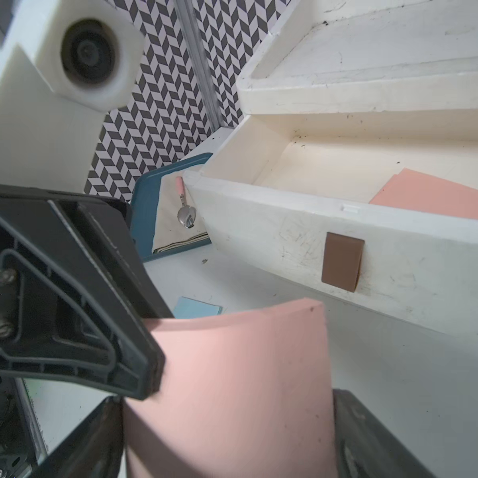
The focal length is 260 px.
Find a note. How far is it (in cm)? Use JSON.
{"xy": [241, 373], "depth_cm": 7.0}
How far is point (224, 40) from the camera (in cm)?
62.4
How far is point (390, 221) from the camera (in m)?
0.130
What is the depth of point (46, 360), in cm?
9.0
